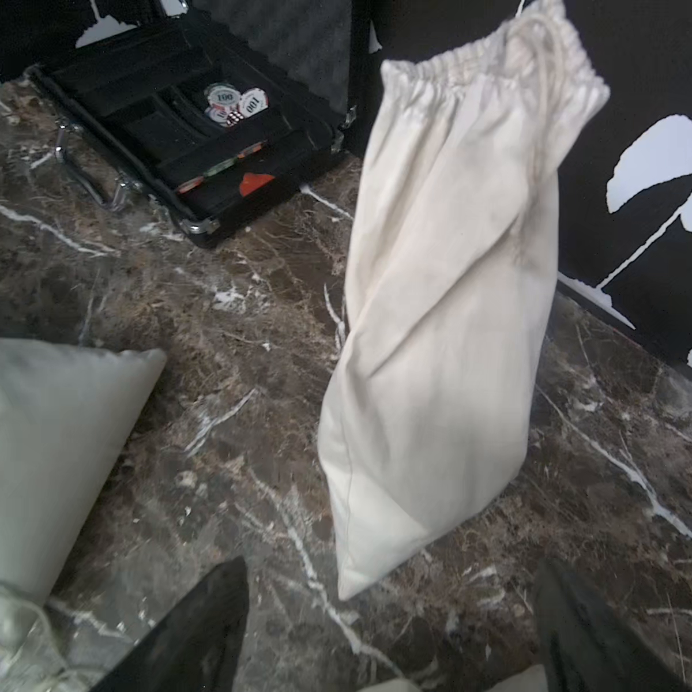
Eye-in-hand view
Question: What lateral correction lines the TCP up with the tall bag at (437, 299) (cm)? Positive means right.
Answer: +2.2

Question: How much farther forward along the tool axis is the tall bag than the fingertips (cm)?
Answer: 10.5

